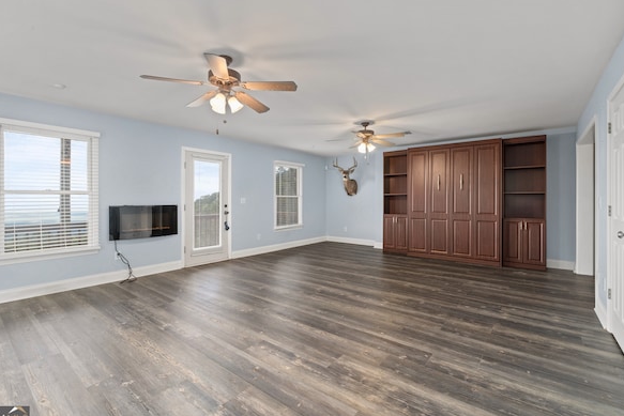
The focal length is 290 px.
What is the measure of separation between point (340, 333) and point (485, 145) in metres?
4.81

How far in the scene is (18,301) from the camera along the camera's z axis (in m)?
3.56

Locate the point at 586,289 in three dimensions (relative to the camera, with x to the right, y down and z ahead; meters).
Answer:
(3.78, 1.12, 4.21)

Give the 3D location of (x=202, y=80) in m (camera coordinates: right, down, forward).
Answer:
(-1.18, -1.38, 3.11)

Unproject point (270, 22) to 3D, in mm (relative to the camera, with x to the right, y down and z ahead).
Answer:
(-306, -1347, 2096)

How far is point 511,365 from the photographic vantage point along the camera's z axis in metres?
2.29

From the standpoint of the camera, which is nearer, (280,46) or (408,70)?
(280,46)

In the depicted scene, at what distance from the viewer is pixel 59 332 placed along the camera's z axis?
275cm

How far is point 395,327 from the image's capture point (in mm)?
2922

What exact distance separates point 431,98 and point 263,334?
3363 millimetres

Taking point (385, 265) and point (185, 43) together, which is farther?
point (385, 265)

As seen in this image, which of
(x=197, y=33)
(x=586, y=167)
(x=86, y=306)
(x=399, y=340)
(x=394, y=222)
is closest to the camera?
(x=197, y=33)

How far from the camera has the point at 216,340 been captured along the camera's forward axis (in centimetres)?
263

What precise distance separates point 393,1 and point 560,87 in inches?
107

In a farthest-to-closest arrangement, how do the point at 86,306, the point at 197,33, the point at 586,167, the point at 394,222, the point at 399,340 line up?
the point at 394,222
the point at 586,167
the point at 86,306
the point at 399,340
the point at 197,33

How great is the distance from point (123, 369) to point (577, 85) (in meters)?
5.16

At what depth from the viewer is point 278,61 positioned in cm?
267

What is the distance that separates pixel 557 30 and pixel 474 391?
2.68 m

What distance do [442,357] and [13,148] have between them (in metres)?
5.27

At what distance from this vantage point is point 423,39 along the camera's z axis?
2.35m

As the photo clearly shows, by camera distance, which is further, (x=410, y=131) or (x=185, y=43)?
(x=410, y=131)

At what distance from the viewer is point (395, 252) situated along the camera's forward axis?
22.3 feet

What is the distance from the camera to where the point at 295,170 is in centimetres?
797
